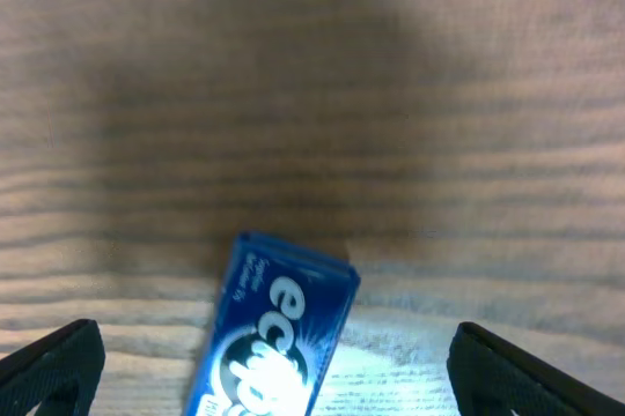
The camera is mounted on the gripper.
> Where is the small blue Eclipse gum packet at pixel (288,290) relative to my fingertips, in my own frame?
right by 0.5 cm / up by 0.4 cm / forward by 1.6 cm
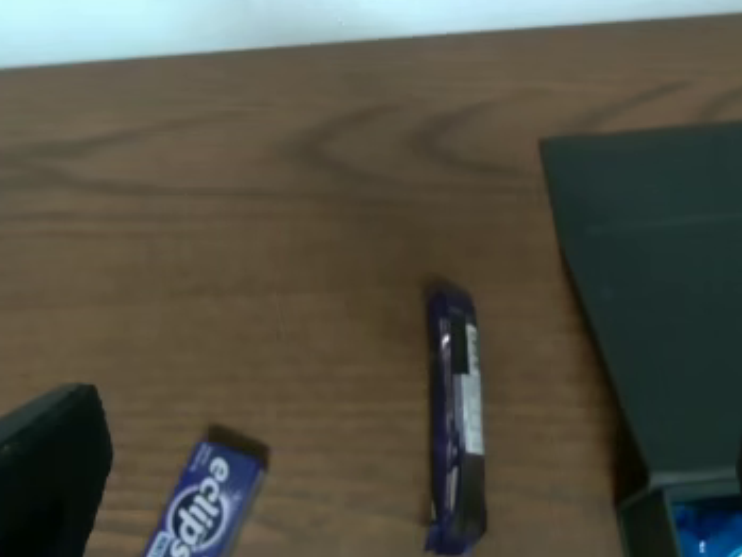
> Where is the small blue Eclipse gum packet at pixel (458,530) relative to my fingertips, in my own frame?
right by 2.0 cm / down by 23.9 cm / forward by 16.2 cm
